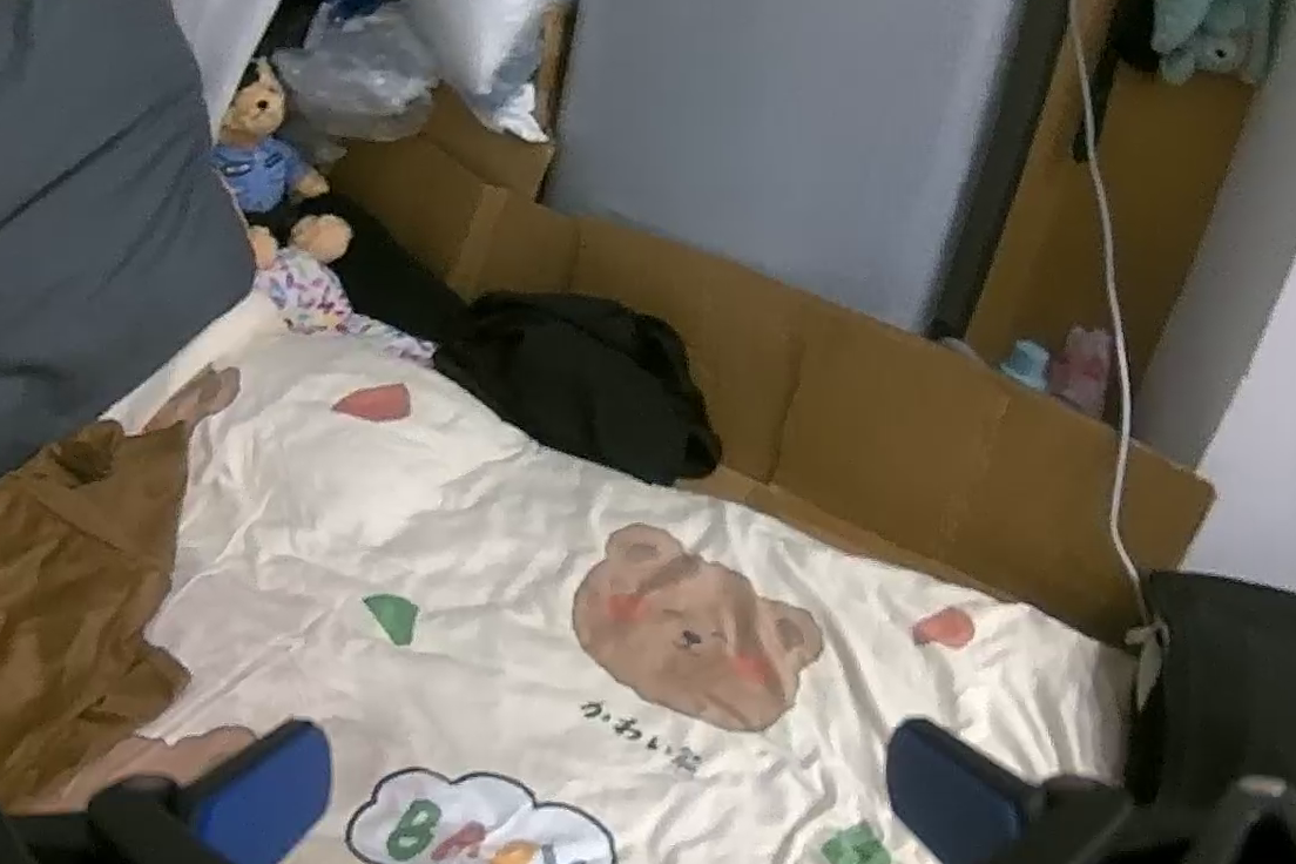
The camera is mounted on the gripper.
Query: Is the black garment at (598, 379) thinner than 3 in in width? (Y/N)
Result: N
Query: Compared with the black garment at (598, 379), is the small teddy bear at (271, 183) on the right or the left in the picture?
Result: left
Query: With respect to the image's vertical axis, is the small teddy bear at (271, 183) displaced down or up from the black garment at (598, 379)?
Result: up
